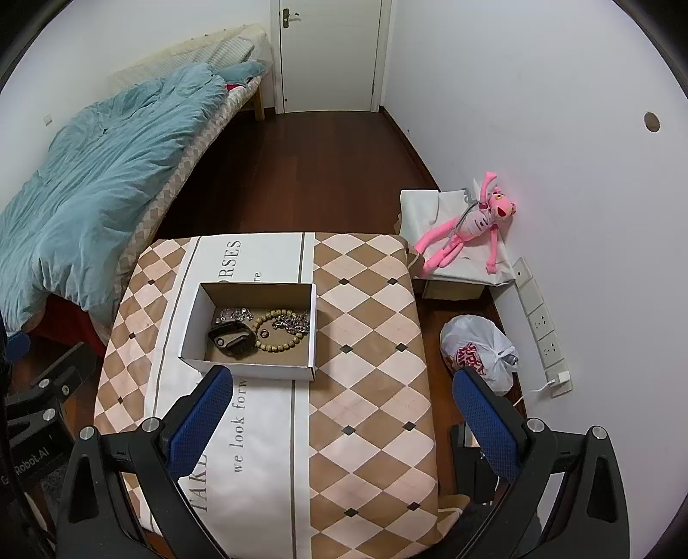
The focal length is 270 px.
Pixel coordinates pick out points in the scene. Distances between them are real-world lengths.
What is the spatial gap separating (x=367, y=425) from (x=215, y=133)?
1.22 m

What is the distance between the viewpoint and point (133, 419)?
11.49 inches

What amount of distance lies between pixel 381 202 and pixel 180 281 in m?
1.07

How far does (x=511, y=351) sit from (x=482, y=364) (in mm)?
120

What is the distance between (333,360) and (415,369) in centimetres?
12.2

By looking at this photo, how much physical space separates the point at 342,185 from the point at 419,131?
618 mm

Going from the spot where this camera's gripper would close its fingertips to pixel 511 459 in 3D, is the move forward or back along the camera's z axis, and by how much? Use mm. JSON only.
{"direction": "back", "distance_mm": 71}

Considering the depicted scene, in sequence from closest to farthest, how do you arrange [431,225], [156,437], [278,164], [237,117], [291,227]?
[156,437] < [431,225] < [291,227] < [278,164] < [237,117]

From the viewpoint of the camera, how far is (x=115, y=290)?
1.443 ft

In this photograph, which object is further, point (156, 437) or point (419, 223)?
point (419, 223)

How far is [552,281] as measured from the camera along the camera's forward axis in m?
0.56

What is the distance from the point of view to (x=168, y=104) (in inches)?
31.36

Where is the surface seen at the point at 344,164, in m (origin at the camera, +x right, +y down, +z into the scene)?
(0.017, -0.765, 1.456)

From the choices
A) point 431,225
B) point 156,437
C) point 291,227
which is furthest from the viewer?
point 291,227

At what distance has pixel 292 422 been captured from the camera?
1.068 ft

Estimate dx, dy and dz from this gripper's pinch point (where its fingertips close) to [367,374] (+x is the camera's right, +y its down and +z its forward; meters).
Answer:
(0.035, 0.081, 0.238)

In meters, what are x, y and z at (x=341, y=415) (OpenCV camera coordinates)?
(0.000, 0.167, 0.334)

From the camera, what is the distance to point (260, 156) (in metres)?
1.50

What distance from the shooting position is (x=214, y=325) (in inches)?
15.46

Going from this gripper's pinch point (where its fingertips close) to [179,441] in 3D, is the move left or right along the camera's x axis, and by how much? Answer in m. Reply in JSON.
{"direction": "left", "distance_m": 0.052}

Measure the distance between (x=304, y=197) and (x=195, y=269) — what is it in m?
0.92

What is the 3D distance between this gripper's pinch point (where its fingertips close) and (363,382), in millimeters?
251

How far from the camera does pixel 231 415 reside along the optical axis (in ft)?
1.06

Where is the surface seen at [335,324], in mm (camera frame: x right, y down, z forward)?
(-10, 48, 409)

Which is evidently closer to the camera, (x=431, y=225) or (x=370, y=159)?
(x=431, y=225)

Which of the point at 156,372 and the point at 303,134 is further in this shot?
the point at 303,134

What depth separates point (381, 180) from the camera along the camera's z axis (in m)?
1.38
